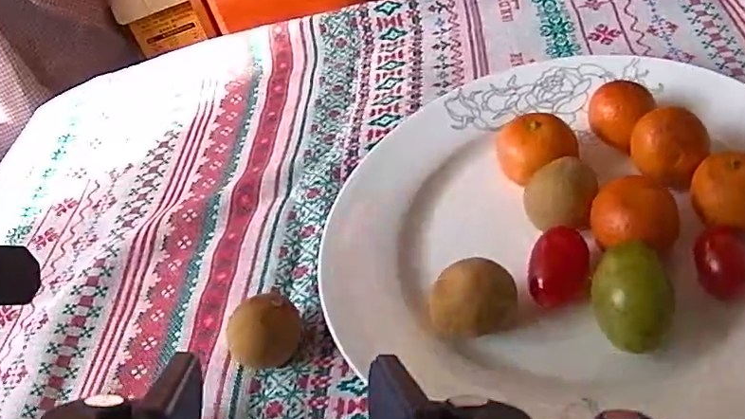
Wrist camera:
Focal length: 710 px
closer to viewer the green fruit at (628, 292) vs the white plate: the green fruit
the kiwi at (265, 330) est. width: 0.03 m
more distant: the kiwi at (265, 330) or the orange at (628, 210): the kiwi
